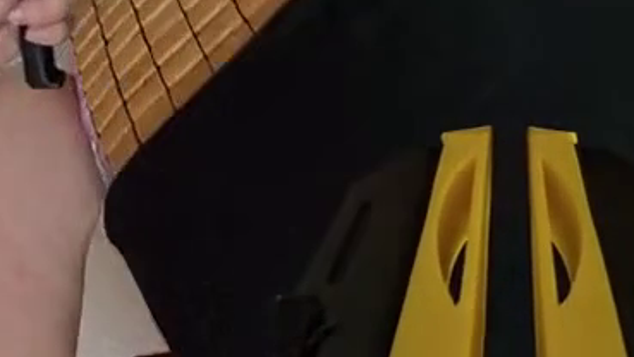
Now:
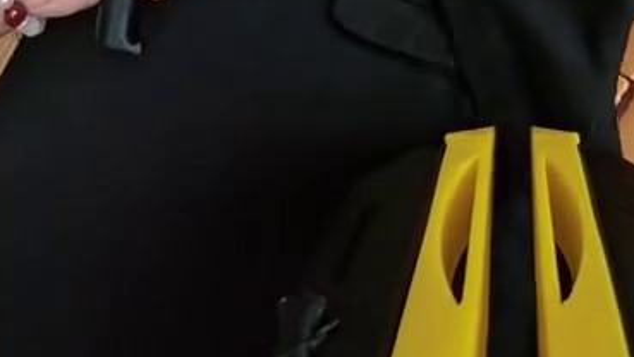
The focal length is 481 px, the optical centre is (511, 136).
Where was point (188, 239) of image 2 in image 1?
out of view
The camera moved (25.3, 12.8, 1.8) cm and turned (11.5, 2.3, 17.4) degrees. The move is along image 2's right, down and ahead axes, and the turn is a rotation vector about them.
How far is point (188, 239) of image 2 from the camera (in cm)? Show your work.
In image 1: out of view, so can't triangulate
Depth by eye: about 21.2 cm
